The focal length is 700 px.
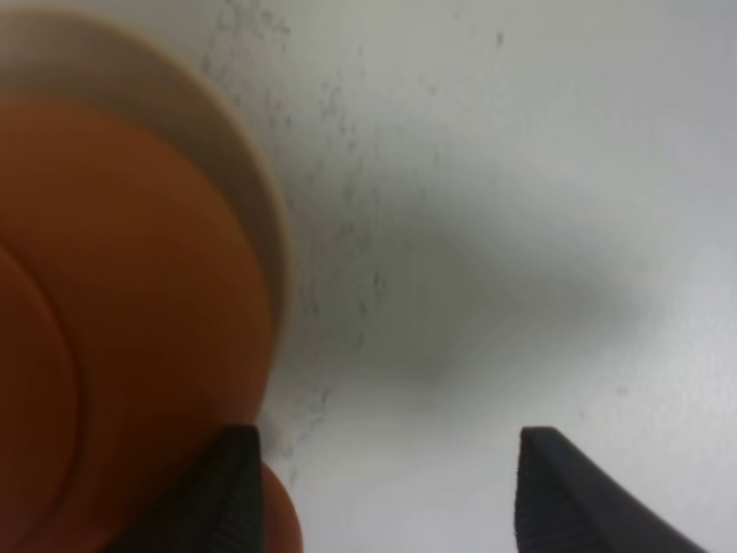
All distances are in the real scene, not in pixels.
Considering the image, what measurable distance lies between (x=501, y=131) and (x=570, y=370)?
2.19 inches

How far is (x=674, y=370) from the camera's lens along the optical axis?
0.154m

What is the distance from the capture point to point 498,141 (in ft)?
0.506

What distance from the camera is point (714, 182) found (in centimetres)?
14.8

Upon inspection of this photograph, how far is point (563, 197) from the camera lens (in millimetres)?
154

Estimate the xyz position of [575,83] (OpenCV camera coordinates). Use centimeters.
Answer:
(4.5, -4.0, 15.0)

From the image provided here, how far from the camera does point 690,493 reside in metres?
0.157

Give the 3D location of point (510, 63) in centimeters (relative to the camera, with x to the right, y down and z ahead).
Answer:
(3.1, -4.5, 15.1)

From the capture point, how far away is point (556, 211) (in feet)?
0.506

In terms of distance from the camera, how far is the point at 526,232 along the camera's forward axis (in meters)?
0.156

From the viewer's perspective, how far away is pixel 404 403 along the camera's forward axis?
0.167 metres

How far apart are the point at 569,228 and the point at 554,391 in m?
0.037

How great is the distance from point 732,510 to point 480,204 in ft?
0.287
